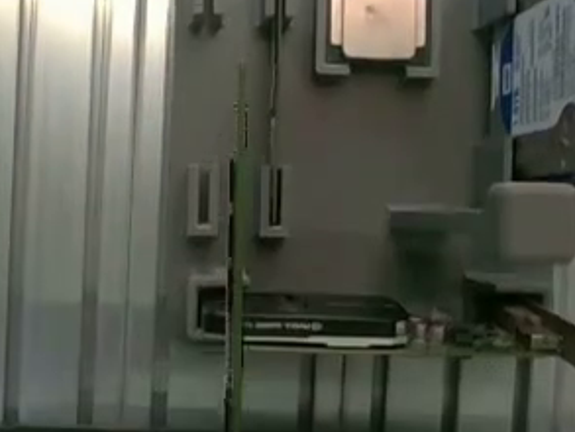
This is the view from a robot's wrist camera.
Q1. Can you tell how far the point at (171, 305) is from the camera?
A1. 40.7 cm

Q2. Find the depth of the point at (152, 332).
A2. 40.6 cm

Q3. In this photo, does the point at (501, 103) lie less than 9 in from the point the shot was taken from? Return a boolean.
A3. False

